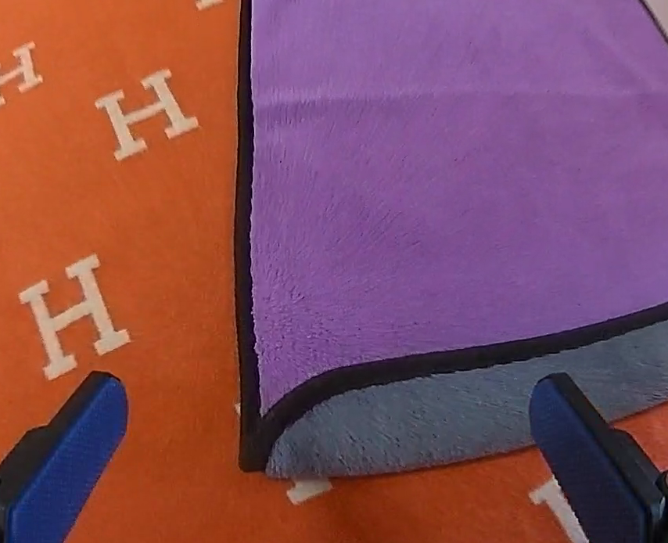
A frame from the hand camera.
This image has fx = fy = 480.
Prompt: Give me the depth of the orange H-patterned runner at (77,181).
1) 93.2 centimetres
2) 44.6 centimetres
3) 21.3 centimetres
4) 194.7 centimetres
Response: 3)

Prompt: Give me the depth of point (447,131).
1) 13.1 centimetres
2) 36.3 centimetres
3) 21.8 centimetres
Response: 3)

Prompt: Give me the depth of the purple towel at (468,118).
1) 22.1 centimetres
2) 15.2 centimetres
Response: 1)

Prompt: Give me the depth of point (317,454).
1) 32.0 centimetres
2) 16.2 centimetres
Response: 2)

